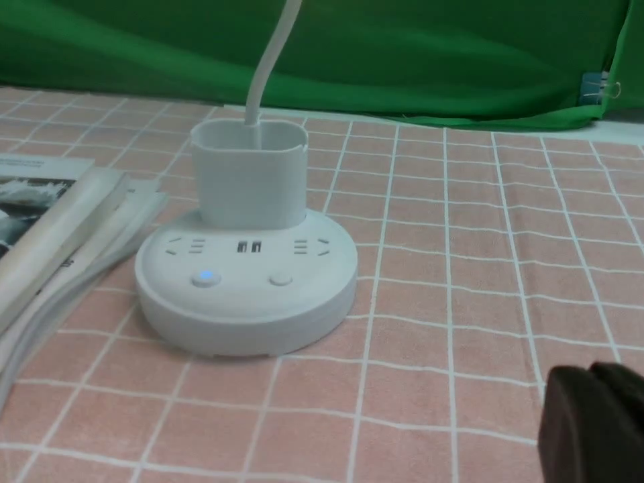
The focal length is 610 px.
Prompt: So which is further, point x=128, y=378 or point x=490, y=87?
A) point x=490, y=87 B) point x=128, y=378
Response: A

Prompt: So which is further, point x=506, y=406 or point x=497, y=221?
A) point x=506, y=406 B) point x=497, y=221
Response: B

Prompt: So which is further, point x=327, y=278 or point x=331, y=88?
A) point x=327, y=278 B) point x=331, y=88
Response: B

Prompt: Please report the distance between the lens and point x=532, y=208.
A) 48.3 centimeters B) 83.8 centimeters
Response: A

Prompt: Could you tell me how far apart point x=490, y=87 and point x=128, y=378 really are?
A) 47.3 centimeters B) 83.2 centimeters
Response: A

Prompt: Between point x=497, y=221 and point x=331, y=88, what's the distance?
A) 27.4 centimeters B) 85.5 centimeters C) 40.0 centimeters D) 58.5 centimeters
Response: A

